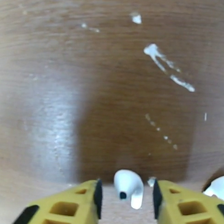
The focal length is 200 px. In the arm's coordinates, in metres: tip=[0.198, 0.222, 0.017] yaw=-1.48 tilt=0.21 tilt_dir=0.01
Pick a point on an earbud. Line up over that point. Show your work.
Earbud: at (127, 183)
Spot straight below the gripper: (135, 185)
Offset right in the image ~ -0.004 m
Offset up in the image ~ 0.001 m
Image right, in the arm's axes = (cos(yaw), sin(yaw)) = (cos(-1.48), sin(-1.48)) = (0.091, -0.996)
Image up, in the arm's axes = (-sin(yaw), cos(yaw)) = (0.996, 0.091)
Move = offset right * image right + offset up * image up = -0.004 * (0.091, -0.996) + 0.001 * (0.996, 0.091) = (0.001, 0.004) m
Goal = tip + move = (0.198, 0.222) + (0.001, 0.004) = (0.199, 0.226) m
Distance to move = sqrt(0.001**2 + 0.004**2) = 0.004 m
Lined up to begin with (within 0.02 m)? 0.004 < 0.02, so yes
